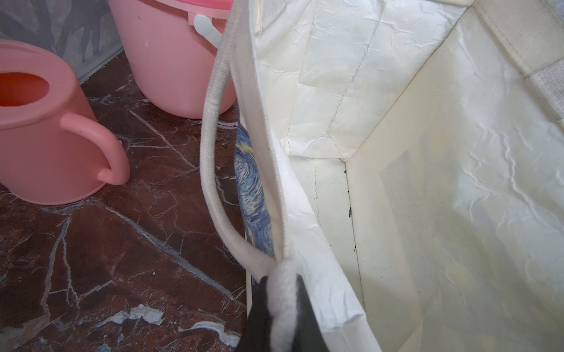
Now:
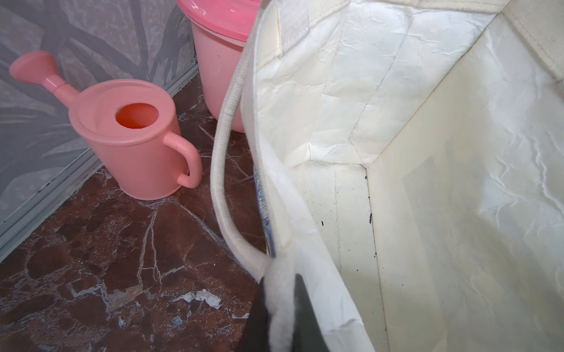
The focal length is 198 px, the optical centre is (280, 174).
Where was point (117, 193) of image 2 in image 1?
[6, 199]
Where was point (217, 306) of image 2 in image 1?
[158, 322]
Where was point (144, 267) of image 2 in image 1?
[53, 290]
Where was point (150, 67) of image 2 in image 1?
[57, 36]
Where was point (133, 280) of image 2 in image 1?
[34, 311]
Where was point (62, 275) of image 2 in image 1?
out of view
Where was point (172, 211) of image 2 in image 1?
[94, 215]
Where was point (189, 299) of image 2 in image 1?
[120, 320]
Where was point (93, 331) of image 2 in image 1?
out of view
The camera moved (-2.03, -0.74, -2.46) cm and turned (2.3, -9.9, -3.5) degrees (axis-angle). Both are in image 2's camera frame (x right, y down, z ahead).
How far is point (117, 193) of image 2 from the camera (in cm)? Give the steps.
Match in image 1: (6, 199)
Lens distortion: small
Without the rotation = (6, 199) rotated by (-2.3, 9.9, 3.5) degrees = (85, 189)
Shift in x = 85 - 117 = -32 px
Pixels from centre = 85 - 280 = -195 px
Depth = (focal length * move right - pixels from centre * move ahead) / shift = (198 * (-2.03) - (-195) * (-2.46)) / (-32) = (-401.94 - 479.7) / (-32) = -881.64 / (-32) = 27.6 cm
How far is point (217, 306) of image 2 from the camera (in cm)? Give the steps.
Match in image 1: (158, 322)
Lens distortion: small, but non-square pixels can throw off triangulation
Estimated depth ≈ 24.0 cm
